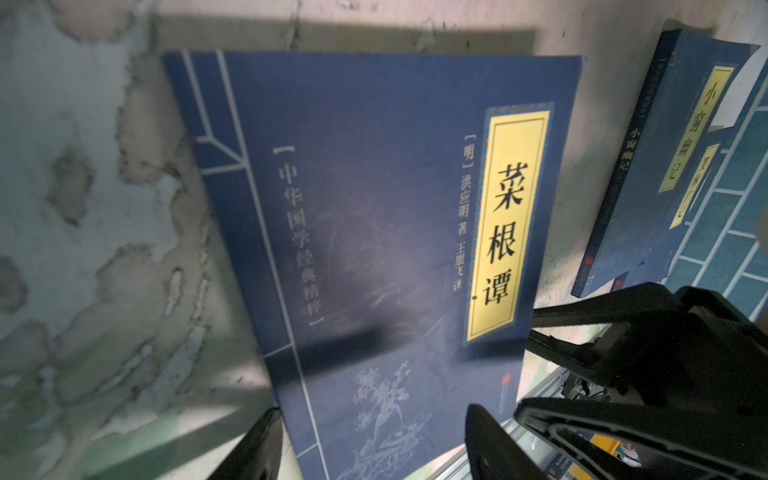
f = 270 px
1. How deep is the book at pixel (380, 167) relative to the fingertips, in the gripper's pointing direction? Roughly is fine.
I'd say 2 cm.
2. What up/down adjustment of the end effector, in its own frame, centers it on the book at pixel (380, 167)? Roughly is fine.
Go 8 cm up.
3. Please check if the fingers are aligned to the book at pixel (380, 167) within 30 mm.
No.
